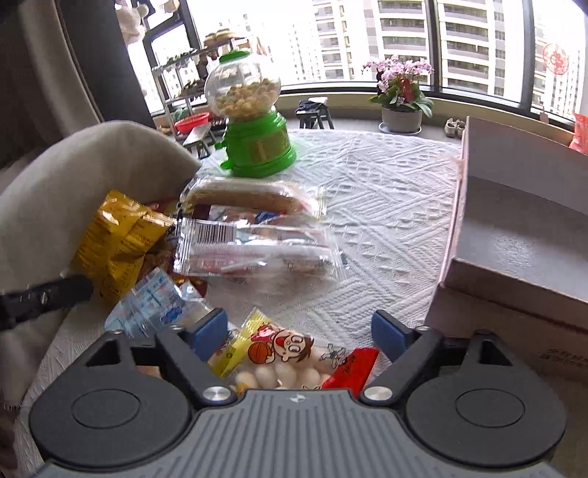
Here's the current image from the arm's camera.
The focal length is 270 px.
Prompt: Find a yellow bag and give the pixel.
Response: (117, 239)

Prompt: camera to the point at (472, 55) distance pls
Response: I'd say 1.231 metres.

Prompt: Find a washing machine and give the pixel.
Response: I can't find the washing machine in this picture.

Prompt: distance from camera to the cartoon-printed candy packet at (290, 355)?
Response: I'd say 0.138 metres.

